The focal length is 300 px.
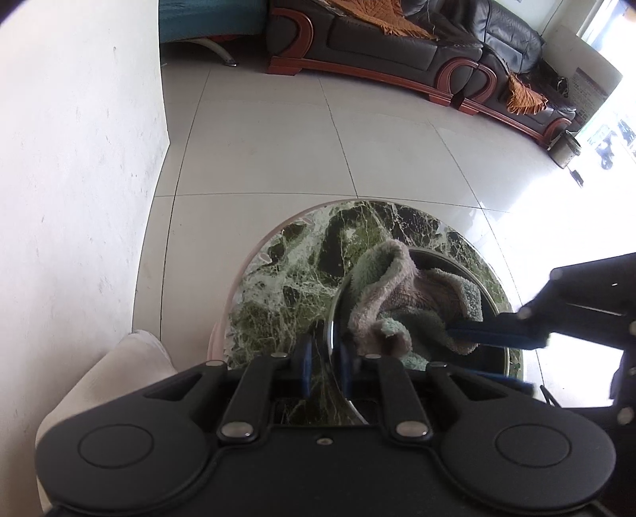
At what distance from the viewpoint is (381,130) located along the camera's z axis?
128.0 cm

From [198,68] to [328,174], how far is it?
110.5cm

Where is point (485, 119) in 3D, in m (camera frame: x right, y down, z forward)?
(1.200, -1.150, 1.762)

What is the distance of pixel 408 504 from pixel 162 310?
2.546 ft

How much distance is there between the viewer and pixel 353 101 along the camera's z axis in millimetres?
1352

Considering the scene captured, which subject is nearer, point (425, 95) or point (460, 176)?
point (460, 176)

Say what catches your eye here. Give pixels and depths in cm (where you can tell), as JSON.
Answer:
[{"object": "white wall", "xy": [80, 158]}, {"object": "round green marble table", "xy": [286, 278], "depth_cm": 23.7}, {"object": "dark leather sofa", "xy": [397, 47], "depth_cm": 124.9}, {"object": "metal bowl", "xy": [449, 256]}]

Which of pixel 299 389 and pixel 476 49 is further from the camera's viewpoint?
pixel 476 49

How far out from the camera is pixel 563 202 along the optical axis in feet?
5.131

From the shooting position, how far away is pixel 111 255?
523 millimetres

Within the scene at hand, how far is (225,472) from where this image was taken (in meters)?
0.045

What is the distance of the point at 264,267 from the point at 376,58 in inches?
64.84

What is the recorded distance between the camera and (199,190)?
2.882 ft

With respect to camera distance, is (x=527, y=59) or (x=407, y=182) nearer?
(x=407, y=182)

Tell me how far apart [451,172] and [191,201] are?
113.3 centimetres

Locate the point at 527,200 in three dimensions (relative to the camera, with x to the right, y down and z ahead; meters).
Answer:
(1.165, -0.418, 1.373)

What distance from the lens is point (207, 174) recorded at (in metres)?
0.916

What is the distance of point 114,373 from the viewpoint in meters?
0.313
